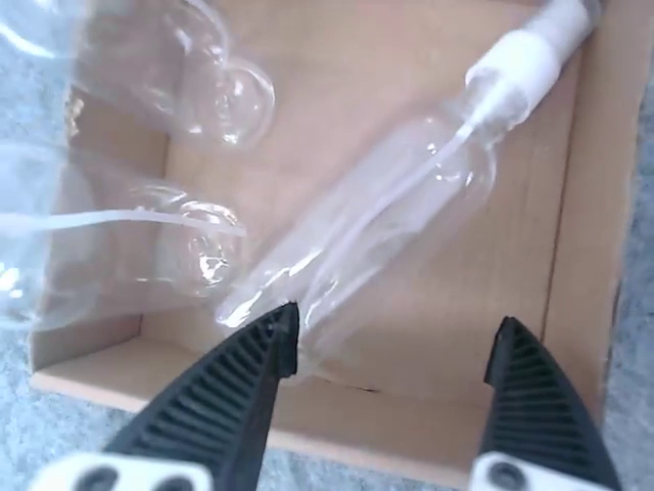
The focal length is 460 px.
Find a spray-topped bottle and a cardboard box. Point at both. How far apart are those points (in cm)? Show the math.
Spray-topped bottle: at (427, 174), depth ≈ 16.7 cm
Cardboard box: at (348, 61), depth ≈ 17.9 cm
Offset across the image ≈ 5.4 cm
Depth offset = 17.9 - 16.7 = 1.2 cm
Distance = √(offset across the image² + depth offset²) = √(5.4² + 1.2²) = 5.5 cm
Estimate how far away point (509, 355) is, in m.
0.111
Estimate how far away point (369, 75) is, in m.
0.178
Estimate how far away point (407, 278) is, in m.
0.172
